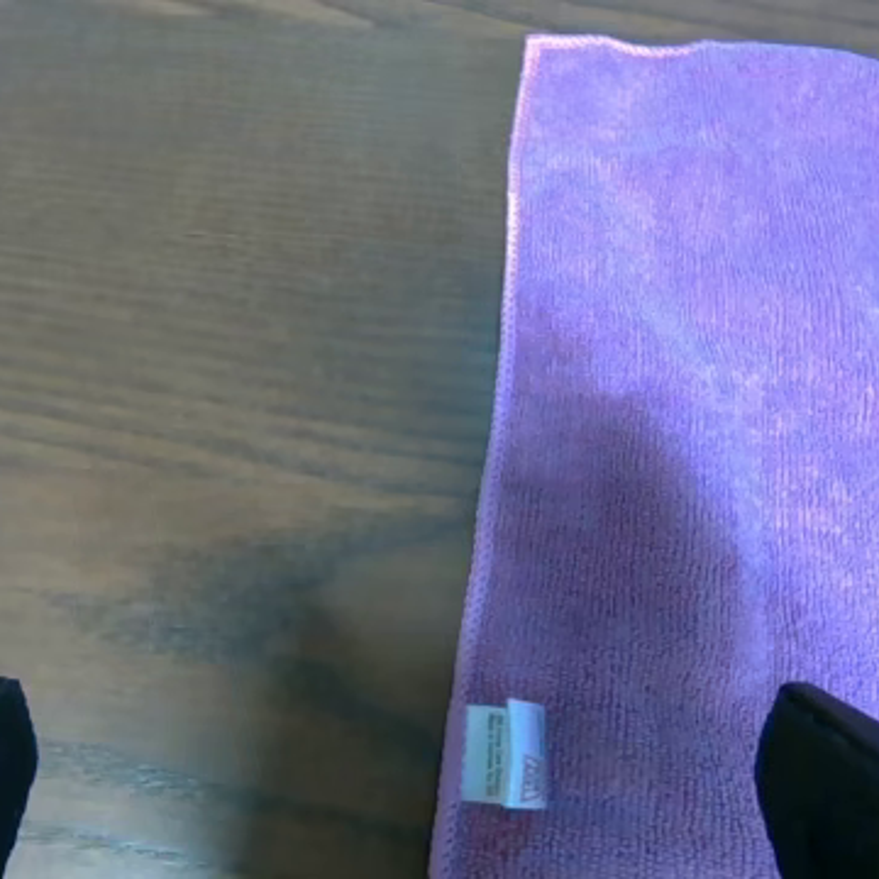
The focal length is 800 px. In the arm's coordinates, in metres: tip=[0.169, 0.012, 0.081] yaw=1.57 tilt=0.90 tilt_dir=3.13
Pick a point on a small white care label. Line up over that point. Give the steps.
Small white care label: pixel (506, 728)
Going straight down, the gripper lands at: (376, 765)
Gap right in the picture: about 0.030 m
Gap up in the picture: about 0.008 m
Picture right, in the arm's axes = (cos(yaw), sin(yaw)) = (cos(1.57), sin(1.57)) = (0.001, 1.000)
Picture up, in the arm's axes = (-sin(yaw), cos(yaw)) = (-1.000, 0.001)
Move = gap right * picture right + gap up * picture up = 0.030 * (0.001, 1.000) + 0.008 * (-1.000, 0.001) = (-0.008, 0.030) m
Goal = tip + move = (0.169, 0.012) + (-0.008, 0.030) = (0.161, 0.042) m
Distance to move = sqrt((-0.008)^2 + 0.030^2) = 0.031 m
Lined up before the move (within 0.02 m)? 0.031 >= 0.02, so no
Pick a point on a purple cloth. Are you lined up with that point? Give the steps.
Purple cloth: pixel (826, 487)
Going straight down, the gripper lands at: (376, 765)
Gap right in the picture: about 0.121 m
Gap up in the picture: about 0.070 m
Picture right, in the arm's axes = (cos(yaw), sin(yaw)) = (cos(1.57), sin(1.57)) = (0.001, 1.000)
Picture up, in the arm's axes = (-sin(yaw), cos(yaw)) = (-1.000, 0.001)
Move = gap right * picture right + gap up * picture up = 0.121 * (0.001, 1.000) + 0.070 * (-1.000, 0.001) = (-0.070, 0.121) m
Goal = tip + move = (0.169, 0.012) + (-0.070, 0.121) = (0.099, 0.133) m
Distance to move = sqrt((-0.070)^2 + 0.121^2) = 0.140 m
Lined up (within 0.02 m)? 0.140 >= 0.02, so no
